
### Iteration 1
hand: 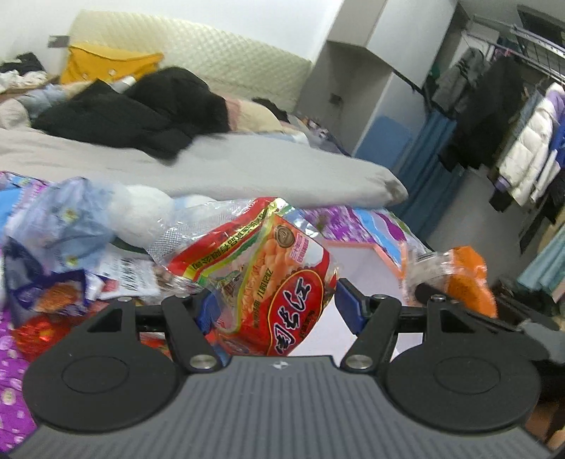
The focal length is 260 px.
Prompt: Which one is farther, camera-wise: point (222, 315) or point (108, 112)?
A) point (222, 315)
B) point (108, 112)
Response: B)


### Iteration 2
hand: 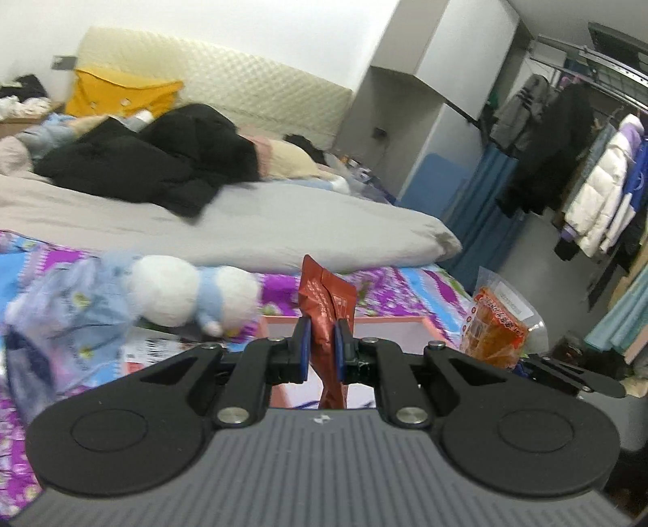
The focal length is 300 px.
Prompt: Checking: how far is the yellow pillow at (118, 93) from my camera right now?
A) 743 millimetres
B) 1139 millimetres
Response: B)

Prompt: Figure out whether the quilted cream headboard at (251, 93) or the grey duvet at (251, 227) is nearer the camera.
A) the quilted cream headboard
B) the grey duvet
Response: B)

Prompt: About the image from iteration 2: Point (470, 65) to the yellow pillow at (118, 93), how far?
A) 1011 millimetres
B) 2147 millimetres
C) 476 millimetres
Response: B)

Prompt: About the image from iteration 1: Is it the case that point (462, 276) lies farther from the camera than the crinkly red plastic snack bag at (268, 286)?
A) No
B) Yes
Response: B)

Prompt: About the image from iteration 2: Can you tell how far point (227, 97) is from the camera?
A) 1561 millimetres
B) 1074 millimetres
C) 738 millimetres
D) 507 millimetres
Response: A)

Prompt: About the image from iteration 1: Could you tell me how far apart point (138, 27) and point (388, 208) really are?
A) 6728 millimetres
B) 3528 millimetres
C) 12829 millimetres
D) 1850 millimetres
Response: D)

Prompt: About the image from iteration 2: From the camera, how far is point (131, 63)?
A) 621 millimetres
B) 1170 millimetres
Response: B)

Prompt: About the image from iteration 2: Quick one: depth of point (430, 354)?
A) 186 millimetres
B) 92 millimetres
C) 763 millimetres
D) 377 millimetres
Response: B)

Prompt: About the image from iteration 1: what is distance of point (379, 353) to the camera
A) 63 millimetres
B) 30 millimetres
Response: A)

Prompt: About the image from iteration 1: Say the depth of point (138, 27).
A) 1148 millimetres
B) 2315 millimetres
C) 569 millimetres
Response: A)

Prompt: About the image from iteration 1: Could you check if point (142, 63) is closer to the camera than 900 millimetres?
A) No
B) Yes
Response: A)

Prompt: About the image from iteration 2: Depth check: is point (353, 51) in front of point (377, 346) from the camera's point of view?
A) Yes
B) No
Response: B)

